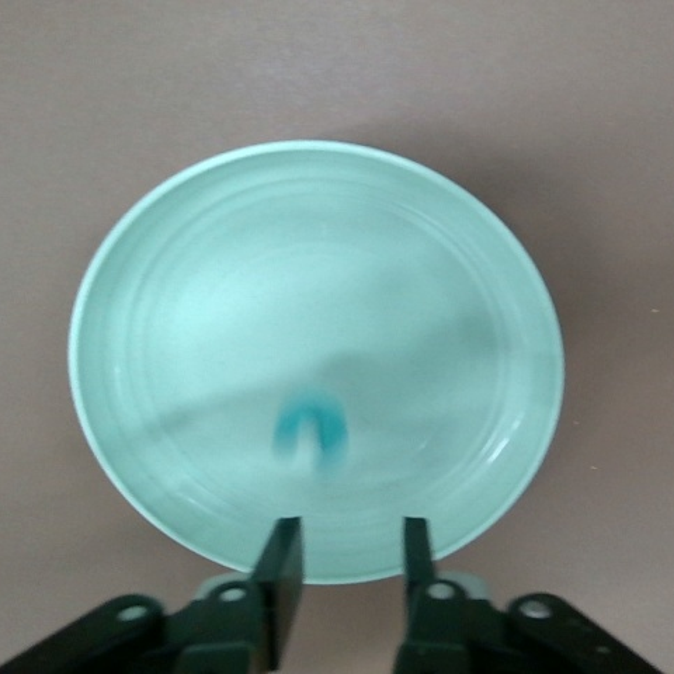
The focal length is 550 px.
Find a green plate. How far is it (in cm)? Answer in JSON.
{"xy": [214, 281], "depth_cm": 22.0}
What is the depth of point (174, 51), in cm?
19.6
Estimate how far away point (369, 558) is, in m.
0.26
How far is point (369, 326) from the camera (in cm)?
23.0
